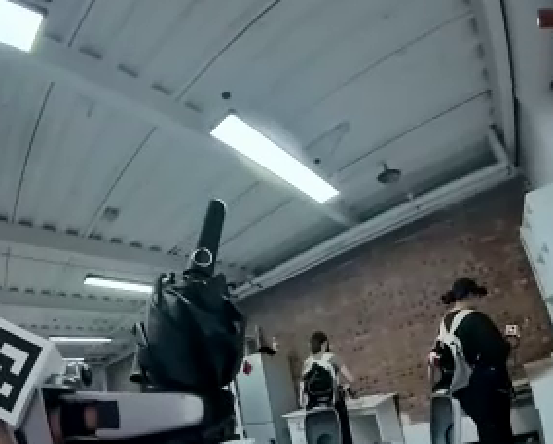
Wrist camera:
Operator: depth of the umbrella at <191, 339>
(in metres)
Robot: Somewhere near 0.215 m.
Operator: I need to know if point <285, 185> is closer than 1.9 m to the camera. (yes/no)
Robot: No.
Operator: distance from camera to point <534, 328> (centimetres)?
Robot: 191.9 cm, roughly.
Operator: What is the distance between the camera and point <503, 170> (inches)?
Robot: Approximately 91.3 in.
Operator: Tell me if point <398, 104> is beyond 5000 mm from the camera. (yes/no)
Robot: No.
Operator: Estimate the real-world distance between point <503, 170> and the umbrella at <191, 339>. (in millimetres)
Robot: Somewhere around 3070 mm.
